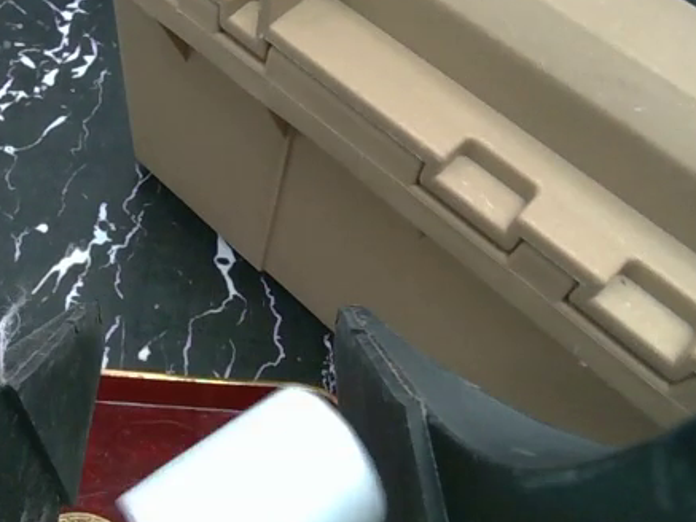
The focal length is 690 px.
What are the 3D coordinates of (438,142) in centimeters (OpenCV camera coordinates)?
(2.3, -3.1, 18.4)

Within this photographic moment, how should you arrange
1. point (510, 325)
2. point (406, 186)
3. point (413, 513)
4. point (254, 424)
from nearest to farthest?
point (413, 513)
point (254, 424)
point (406, 186)
point (510, 325)

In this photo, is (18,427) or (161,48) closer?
(18,427)

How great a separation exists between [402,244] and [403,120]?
73 millimetres

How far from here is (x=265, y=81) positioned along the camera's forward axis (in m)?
0.210

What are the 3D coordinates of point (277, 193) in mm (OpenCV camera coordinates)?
(-30, -29, 290)

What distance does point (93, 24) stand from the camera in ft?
1.410

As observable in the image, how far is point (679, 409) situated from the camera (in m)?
0.182

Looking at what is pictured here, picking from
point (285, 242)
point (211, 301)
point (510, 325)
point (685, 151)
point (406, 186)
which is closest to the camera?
point (685, 151)

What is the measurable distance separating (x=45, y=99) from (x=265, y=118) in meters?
0.204

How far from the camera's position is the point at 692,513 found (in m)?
0.041

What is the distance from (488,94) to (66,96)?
0.299 m

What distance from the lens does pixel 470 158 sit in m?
0.189

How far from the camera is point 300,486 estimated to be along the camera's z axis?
0.339ft

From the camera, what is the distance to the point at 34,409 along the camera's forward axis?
97 millimetres

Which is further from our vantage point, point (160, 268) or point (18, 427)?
point (160, 268)

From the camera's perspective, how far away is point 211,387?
0.308 metres

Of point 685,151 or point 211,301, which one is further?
point 211,301

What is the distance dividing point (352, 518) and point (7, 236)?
299 millimetres

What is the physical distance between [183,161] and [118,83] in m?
0.117

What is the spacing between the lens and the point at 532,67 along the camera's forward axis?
17.3 cm

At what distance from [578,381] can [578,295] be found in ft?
0.186

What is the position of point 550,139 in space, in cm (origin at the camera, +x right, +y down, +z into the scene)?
(5.0, -3.1, 18.3)
